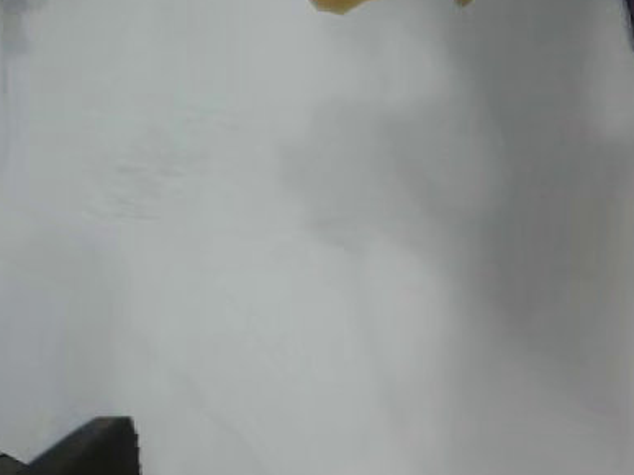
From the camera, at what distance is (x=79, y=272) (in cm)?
49.1

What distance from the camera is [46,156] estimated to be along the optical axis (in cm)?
49.9

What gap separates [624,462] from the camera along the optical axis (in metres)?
0.29

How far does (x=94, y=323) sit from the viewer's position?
19.21 inches

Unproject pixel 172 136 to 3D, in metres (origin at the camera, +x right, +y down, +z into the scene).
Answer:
(-0.071, -0.050, 0.430)

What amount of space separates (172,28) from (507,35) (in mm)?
182

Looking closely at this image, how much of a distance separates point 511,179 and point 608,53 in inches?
2.24

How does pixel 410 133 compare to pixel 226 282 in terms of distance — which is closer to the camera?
pixel 410 133

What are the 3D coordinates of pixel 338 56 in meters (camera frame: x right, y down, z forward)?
(0.009, -0.076, 0.358)

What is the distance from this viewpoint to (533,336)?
0.31m

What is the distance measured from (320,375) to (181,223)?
4.36 inches

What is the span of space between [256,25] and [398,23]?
7.8 centimetres

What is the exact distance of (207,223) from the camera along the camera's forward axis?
1.382 ft

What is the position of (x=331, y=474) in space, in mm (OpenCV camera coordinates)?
(7, 109, 386)

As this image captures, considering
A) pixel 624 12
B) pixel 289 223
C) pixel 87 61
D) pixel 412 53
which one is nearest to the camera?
pixel 624 12

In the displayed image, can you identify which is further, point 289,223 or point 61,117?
point 61,117

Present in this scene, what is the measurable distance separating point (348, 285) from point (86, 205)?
0.18 m

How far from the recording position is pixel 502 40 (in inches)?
12.10

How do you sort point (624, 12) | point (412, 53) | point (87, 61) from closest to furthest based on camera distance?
1. point (624, 12)
2. point (412, 53)
3. point (87, 61)

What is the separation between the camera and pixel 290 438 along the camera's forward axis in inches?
15.73

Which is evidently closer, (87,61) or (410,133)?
(410,133)

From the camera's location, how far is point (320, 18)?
361mm

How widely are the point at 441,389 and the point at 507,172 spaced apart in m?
0.09
